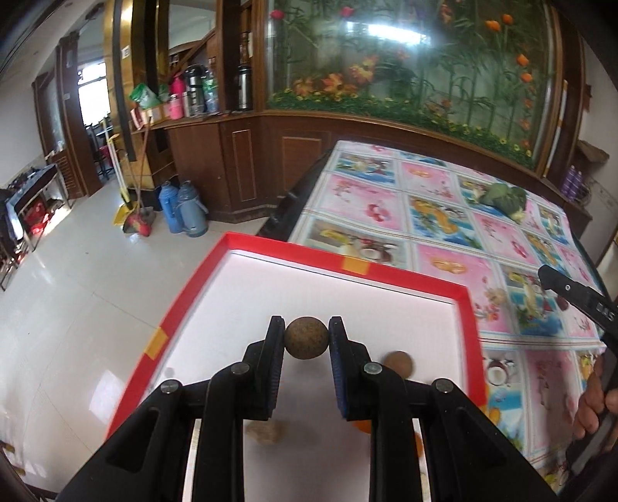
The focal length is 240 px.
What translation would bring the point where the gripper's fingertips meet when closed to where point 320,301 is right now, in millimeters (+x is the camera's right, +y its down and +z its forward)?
(13, 2, 88)

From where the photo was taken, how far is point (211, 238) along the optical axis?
4.928 ft

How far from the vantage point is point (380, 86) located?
98.7cm

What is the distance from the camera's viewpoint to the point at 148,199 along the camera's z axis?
5.340 feet

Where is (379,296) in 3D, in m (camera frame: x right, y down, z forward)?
(0.072, 0.035, 0.226)

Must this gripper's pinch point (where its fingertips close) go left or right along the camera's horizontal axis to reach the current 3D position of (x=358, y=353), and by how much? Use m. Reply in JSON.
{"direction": "right", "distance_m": 0.021}

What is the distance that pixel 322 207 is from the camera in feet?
1.117

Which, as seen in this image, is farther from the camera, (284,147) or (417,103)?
(284,147)

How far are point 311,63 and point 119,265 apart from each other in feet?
5.816

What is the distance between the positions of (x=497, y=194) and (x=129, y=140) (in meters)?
2.213

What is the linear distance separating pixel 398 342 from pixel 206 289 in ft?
0.606

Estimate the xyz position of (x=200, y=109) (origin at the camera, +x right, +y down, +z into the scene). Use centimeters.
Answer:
(-69.6, -99.6, 122.2)

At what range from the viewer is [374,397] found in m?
0.066

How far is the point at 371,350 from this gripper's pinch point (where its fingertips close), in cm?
8.7

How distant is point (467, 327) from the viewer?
18.7 centimetres

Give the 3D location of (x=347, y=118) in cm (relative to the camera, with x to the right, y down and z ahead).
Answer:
(21.5, -75.0, 108.0)

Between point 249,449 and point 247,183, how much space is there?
1514 mm

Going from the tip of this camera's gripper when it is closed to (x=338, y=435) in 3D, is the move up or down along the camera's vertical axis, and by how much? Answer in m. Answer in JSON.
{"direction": "down", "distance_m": 0.087}

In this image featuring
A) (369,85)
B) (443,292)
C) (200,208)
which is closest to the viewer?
(443,292)

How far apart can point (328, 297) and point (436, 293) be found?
115 millimetres

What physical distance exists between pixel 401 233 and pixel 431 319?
147 millimetres

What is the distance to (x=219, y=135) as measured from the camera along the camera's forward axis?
1.155m

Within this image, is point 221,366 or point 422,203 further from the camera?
point 422,203

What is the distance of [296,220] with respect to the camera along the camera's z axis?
31.2 centimetres

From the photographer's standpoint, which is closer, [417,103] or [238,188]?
[417,103]

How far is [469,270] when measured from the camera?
26.8cm

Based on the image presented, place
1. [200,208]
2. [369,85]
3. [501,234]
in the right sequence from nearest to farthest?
[501,234], [369,85], [200,208]
